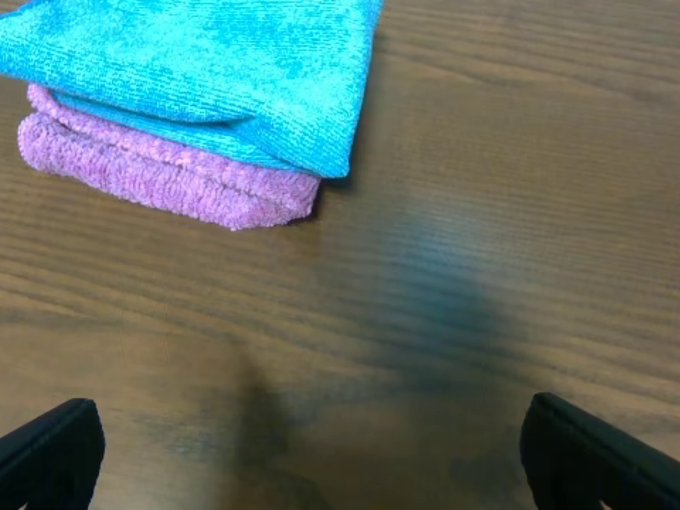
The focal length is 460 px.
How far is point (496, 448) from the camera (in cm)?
17.2
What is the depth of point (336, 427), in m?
0.177
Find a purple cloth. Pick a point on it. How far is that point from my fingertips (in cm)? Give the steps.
Where the fingertips would meet: at (299, 418), depth ~ 9.5 cm
Purple cloth: at (156, 172), depth ~ 21.5 cm
Forward = object depth - fingertip depth = 21.5 - 9.5 = 12.0 cm
Right of the fingertips ~ -6.8 cm
Down from the fingertips ~ -7.3 cm
Straight-line distance = sqrt(forward**2 + right**2 + down**2) = sqrt(12.0**2 + (-6.8)**2 + (-7.3)**2) = 15.6 cm
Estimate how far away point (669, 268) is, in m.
0.208
